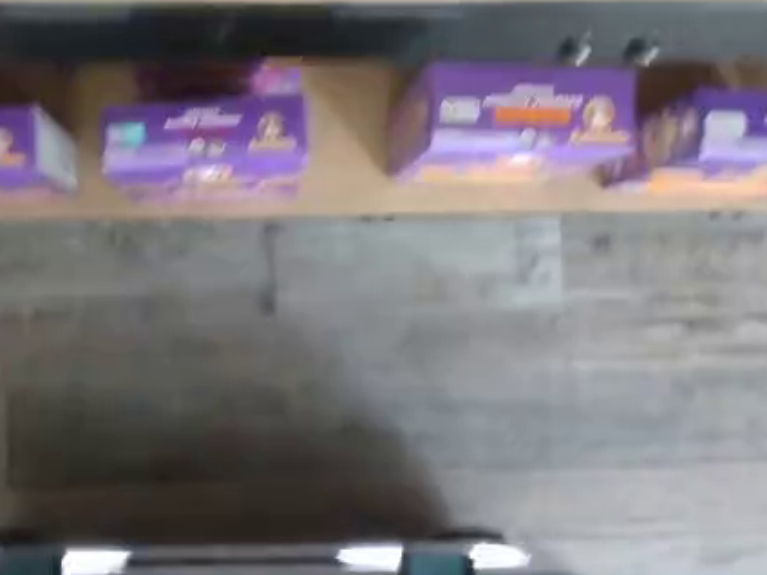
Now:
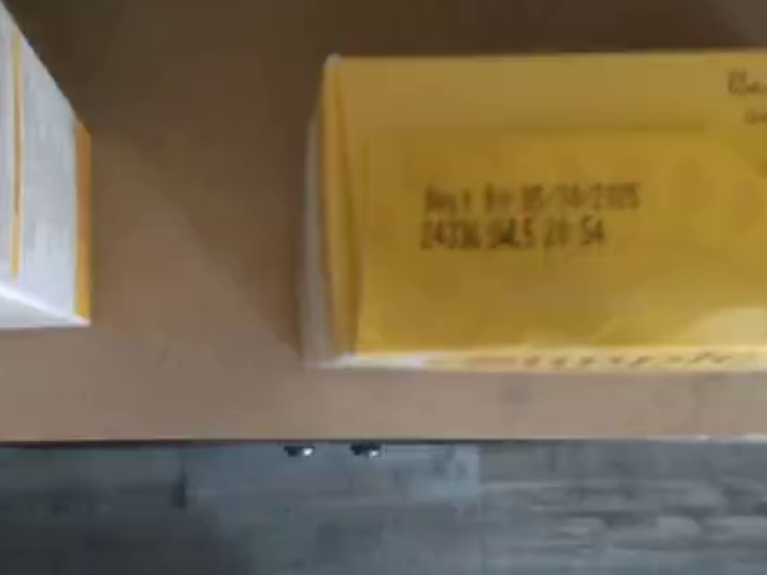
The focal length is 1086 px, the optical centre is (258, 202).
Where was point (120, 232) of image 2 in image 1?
out of view
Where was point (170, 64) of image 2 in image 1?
out of view
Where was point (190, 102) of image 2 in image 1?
out of view
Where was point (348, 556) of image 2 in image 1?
[433, 360]
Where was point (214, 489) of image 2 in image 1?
[302, 296]
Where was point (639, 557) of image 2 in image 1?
[719, 362]
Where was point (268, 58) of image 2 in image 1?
out of view
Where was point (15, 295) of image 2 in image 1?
out of view
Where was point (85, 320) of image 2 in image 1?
out of view
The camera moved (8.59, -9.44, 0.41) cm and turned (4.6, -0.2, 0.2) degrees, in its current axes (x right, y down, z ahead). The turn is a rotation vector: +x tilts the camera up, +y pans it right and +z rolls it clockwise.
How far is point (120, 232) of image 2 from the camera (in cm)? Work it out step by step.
Same point in image 1: out of view, so can't triangulate
Depth ≈ 29.3 cm
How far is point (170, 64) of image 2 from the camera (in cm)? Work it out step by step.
Same point in image 1: out of view, so can't triangulate
Depth ≈ 30.1 cm
